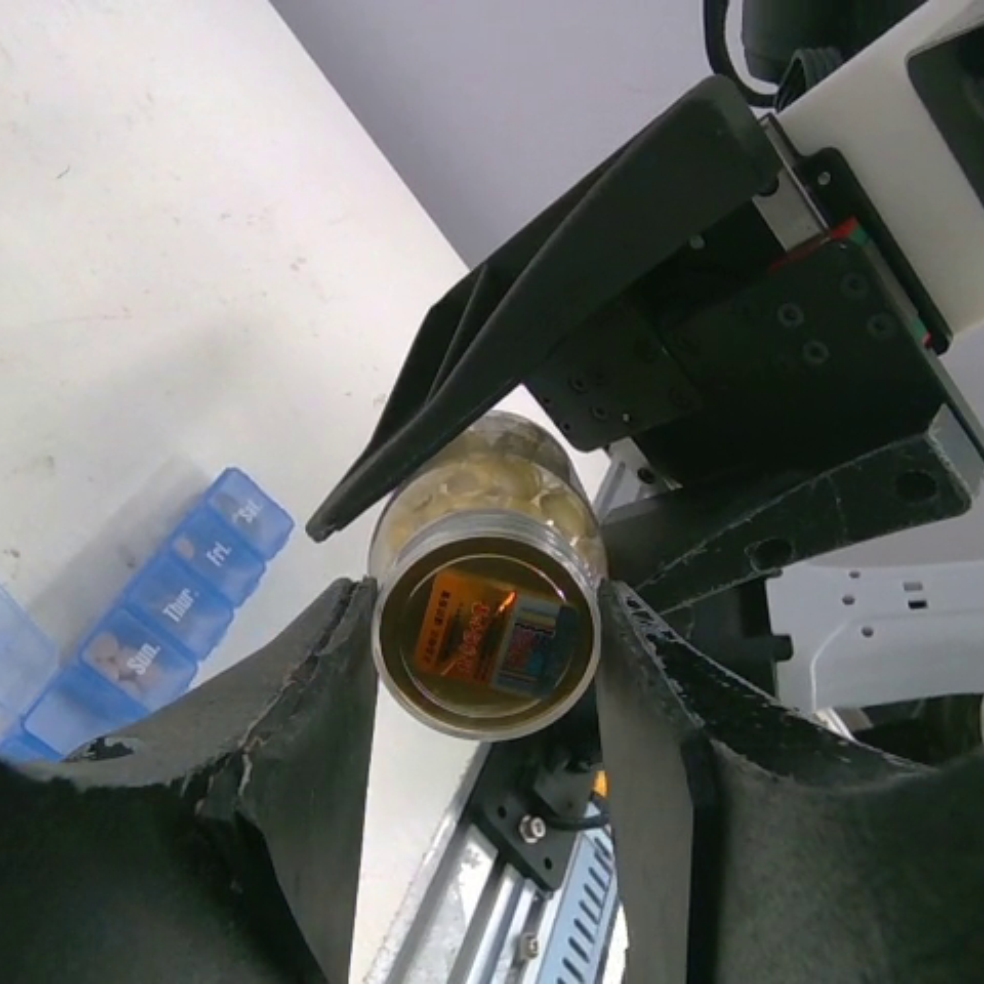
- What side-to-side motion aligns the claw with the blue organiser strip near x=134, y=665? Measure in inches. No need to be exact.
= left by 5
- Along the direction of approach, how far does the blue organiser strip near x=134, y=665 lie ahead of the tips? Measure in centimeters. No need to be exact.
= 5
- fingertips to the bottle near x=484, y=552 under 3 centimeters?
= yes
